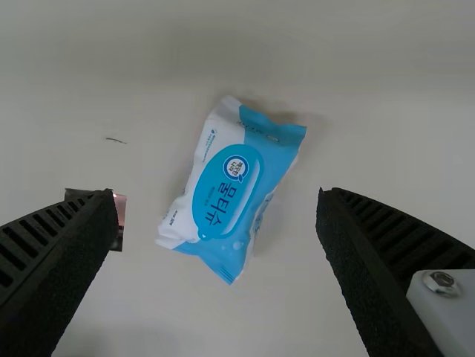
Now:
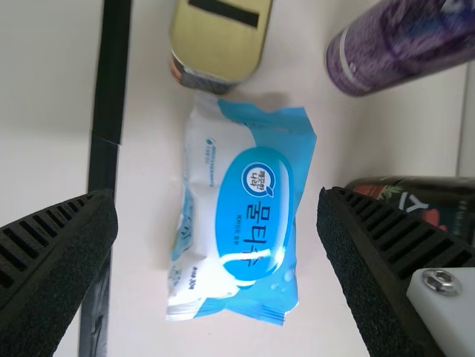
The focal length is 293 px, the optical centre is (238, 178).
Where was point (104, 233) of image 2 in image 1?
on the gripper
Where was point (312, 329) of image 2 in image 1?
out of view
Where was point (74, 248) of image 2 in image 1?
on the gripper
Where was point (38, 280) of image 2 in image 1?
on the gripper
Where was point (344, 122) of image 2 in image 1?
out of view
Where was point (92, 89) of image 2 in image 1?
out of view
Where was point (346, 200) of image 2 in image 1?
on the gripper
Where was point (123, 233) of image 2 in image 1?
out of view
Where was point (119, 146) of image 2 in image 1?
out of view
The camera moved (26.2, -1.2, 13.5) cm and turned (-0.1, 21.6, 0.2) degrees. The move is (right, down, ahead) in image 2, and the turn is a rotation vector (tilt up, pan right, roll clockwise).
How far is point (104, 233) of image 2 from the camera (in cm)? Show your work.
In image 1: it moves with the camera, so can't triangulate
Depth by eye ≈ 10.4 cm
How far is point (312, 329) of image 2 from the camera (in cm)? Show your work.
In image 1: out of view, so can't triangulate
Depth by eye ≈ 24.5 cm
